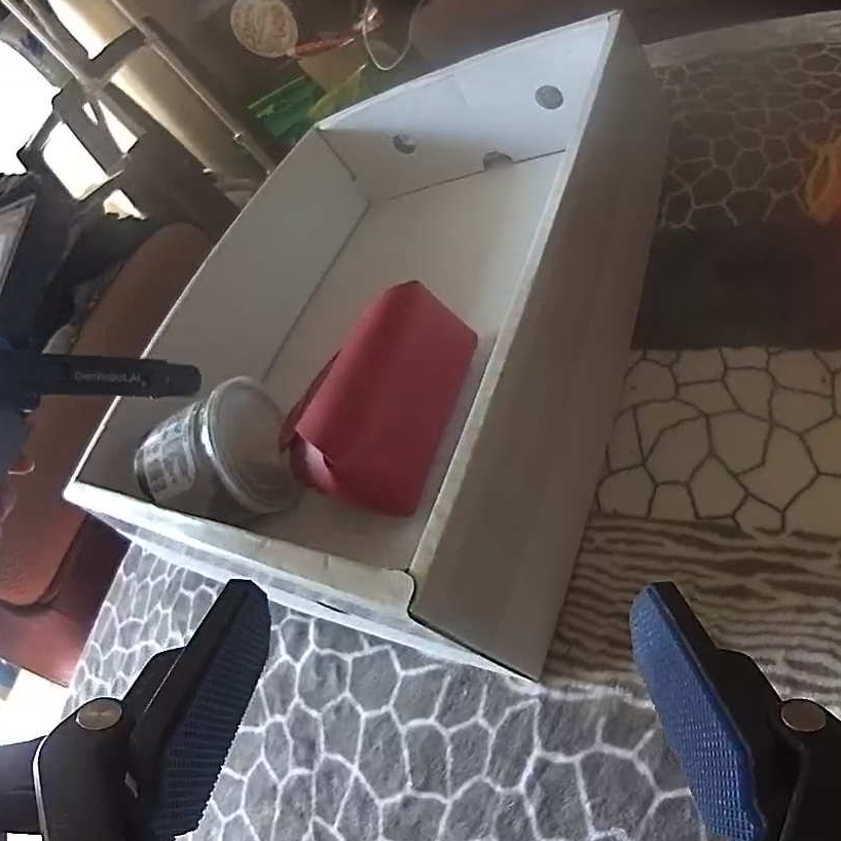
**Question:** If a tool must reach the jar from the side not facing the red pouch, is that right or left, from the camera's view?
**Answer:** Left.

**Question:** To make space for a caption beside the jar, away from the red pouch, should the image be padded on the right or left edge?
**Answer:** Left.

